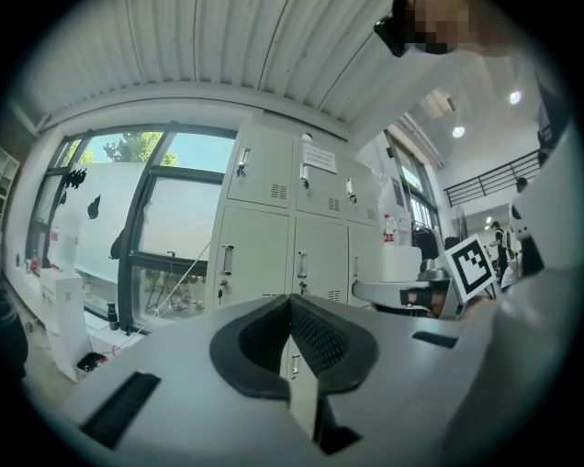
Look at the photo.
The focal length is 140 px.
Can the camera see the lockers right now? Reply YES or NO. YES
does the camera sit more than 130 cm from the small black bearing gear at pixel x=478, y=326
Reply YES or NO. small black bearing gear not found
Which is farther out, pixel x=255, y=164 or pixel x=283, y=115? pixel x=283, y=115
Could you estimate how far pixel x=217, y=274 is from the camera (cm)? 44.1
